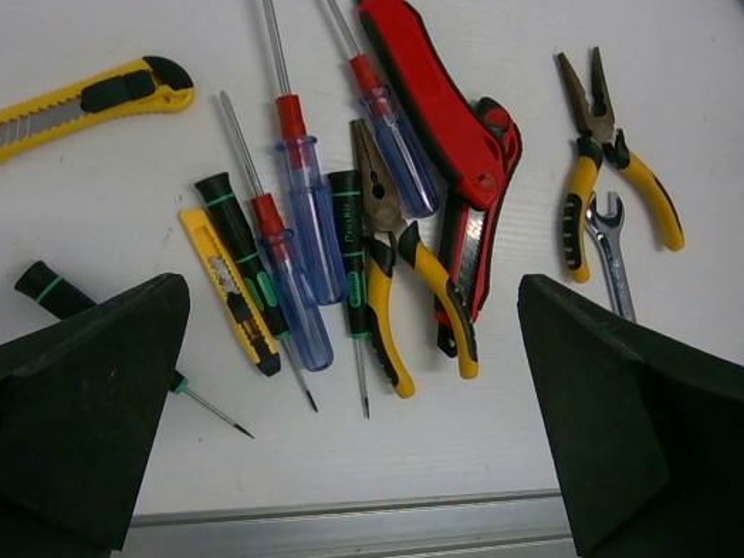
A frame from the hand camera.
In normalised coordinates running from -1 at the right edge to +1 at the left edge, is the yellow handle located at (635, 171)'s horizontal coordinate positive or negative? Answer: Negative
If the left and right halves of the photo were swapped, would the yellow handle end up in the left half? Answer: Yes
